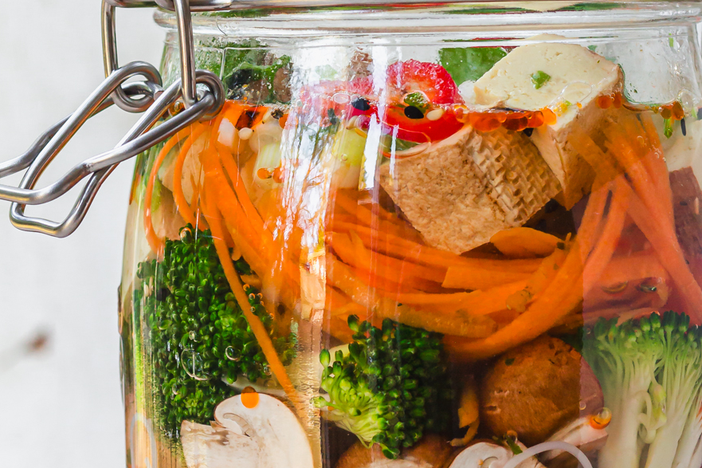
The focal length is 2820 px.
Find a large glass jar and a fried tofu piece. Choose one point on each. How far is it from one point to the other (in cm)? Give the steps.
Large glass jar: at (441, 386), depth ≈ 46.9 cm
Fried tofu piece: at (468, 186), depth ≈ 46.6 cm
Difference across the image ≈ 3.3 cm
Depth difference = 46.9 − 46.6 = 0.3 cm
Straight-line distance = √(difference across the image² + depth difference²) = √(3.3² + 0.3²) = 3.3 cm
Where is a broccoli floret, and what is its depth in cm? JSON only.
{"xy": [653, 414], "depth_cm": 48.3}
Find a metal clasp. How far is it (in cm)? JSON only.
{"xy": [113, 92], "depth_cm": 49.4}
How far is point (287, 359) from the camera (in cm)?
47.6
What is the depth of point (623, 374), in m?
0.478
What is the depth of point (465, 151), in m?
0.466
